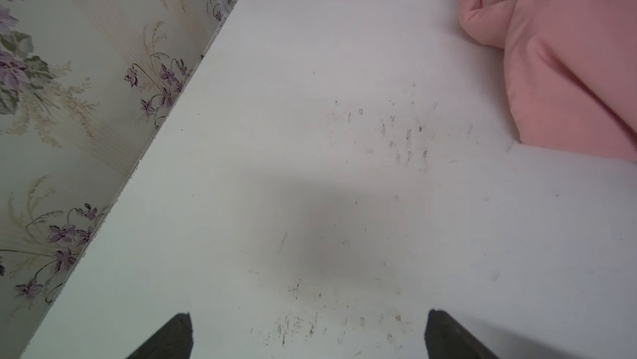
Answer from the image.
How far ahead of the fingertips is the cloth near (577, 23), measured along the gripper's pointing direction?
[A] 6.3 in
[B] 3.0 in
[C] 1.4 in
A
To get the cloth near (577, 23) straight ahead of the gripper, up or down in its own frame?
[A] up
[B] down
A
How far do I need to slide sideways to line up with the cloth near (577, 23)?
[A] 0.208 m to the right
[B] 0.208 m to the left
A
